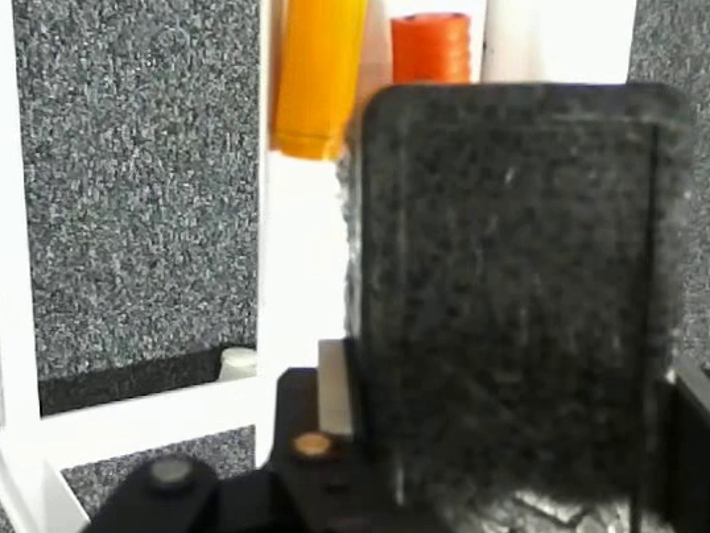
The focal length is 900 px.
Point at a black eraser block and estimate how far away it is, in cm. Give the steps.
Pixel: (515, 180)
Edges: (519, 85), (519, 492)
Apparent span = 492 − 85 = 407 px
True span ≈ 6.5 cm
Depth = focal length × true span / apparent span = 900 × 6.5 / 407 = 14.4 cm
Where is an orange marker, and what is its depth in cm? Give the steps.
Pixel: (426, 34)
Edges: (392, 49), (469, 47)
Apparent span = √((469 − 392)² + (49 − 47)²) = 77 px
True span ≈ 1.7 cm
Depth = focal length × true span / apparent span = 900 × 1.7 / 77 = 19.9 cm
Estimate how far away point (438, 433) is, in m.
0.144
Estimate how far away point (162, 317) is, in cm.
106.4
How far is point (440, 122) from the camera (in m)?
0.137
